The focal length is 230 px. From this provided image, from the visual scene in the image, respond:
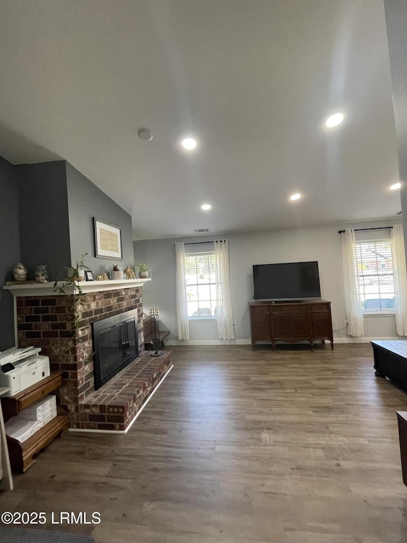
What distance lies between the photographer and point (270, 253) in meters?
4.75

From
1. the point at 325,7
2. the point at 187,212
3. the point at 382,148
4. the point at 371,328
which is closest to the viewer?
the point at 325,7

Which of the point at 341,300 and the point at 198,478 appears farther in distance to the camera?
the point at 341,300

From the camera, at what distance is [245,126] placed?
83.9 inches

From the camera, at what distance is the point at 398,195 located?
355 cm

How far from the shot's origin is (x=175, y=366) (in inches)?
146

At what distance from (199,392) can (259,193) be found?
2807mm

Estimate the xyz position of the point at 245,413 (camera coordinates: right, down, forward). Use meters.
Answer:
(0.44, 1.46, 2.33)

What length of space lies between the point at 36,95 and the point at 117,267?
5.96 feet

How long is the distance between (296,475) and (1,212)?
3.28m

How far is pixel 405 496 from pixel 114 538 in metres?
1.74

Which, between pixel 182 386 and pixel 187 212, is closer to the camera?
pixel 182 386

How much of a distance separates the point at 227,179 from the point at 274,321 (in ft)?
8.76

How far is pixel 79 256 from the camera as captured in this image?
7.85ft

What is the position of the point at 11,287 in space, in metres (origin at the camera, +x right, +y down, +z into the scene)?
(-1.80, 0.15, 2.13)

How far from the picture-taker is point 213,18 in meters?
1.34

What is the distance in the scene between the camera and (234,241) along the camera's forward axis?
4.86 m

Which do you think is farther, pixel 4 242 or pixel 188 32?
pixel 4 242

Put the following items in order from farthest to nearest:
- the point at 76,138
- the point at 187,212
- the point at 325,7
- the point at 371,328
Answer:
the point at 371,328, the point at 187,212, the point at 76,138, the point at 325,7

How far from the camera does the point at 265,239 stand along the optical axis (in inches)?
188

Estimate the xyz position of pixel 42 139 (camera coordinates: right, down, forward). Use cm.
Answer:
(-144, -118, 202)

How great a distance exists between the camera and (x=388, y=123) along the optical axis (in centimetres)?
223

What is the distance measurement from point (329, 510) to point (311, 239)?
13.6ft
